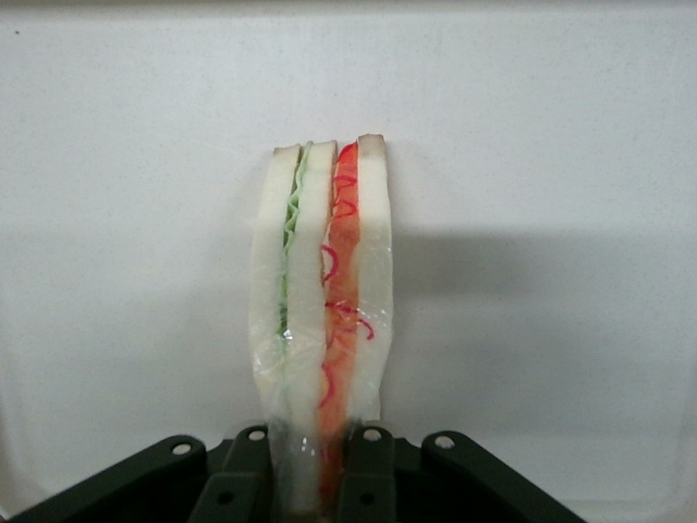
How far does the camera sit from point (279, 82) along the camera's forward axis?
0.588 feet

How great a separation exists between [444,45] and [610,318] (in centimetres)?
14.6

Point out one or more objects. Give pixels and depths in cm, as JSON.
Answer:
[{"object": "sandwich", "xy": [320, 316], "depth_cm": 13.5}]

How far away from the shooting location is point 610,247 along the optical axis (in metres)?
0.191

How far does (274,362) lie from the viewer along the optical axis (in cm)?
13.0

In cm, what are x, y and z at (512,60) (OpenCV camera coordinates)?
(6.7, -8.6, 17.4)

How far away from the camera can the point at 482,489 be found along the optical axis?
94 millimetres

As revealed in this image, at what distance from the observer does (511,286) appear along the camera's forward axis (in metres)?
0.197

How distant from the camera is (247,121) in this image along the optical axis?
184 millimetres

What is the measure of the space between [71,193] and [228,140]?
7.8 cm

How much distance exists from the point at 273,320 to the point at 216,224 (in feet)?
0.260

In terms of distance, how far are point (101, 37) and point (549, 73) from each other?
0.618 feet

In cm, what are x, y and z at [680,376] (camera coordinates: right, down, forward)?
(16.0, 5.3, 20.5)

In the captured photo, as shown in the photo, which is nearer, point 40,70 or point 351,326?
point 351,326

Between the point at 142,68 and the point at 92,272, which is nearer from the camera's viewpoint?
the point at 142,68

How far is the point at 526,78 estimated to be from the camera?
176mm

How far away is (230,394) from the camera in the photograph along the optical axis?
21.5 centimetres

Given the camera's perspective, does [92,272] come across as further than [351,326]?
Yes
